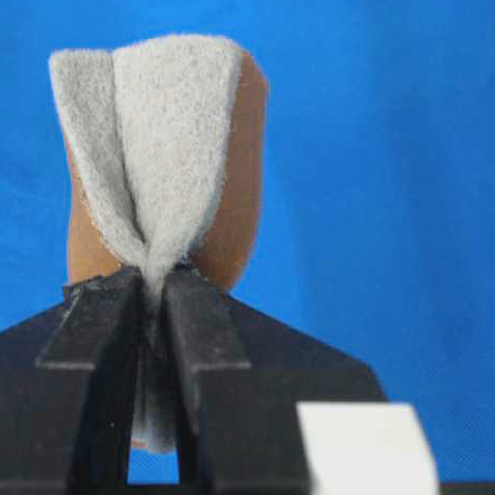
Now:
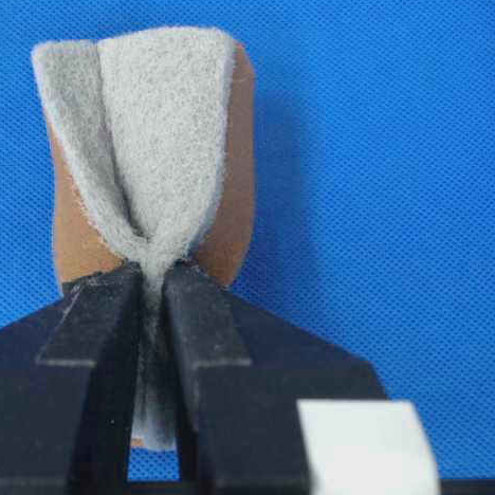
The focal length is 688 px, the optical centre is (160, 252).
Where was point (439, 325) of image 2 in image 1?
hidden
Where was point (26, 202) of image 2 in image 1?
hidden
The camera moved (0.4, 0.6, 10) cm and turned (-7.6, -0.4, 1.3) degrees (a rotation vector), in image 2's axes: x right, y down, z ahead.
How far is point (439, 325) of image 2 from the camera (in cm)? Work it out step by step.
Same point in image 1: hidden, so can't triangulate
Depth by eye ~ 18.3 cm
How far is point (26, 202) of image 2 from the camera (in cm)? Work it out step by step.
Same point in image 1: hidden, so can't triangulate
Depth by eye ~ 19.5 cm
